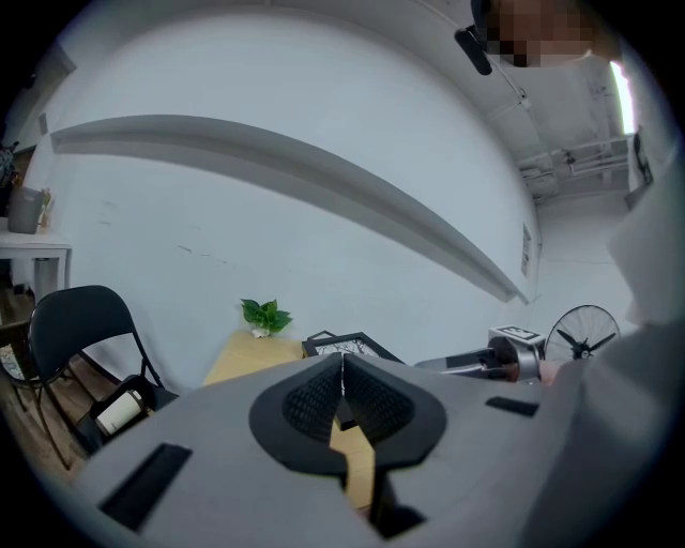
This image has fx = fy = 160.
**Question:** I need to know which of the spot at pixel (x=246, y=326) and the spot at pixel (x=493, y=285) is farther from the camera.
**Answer:** The spot at pixel (x=493, y=285)

**Question:** is the spot at pixel (x=309, y=421) behind the spot at pixel (x=303, y=339) depth-wise
**Answer:** No

**Question:** How far away does the spot at pixel (x=268, y=362) sit from the point where this was shot?
**Answer:** 47.3 cm

**Question:** Tell me which of the spot at pixel (x=358, y=400) and the spot at pixel (x=284, y=151) is more distant from the lens.
**Answer:** The spot at pixel (x=284, y=151)

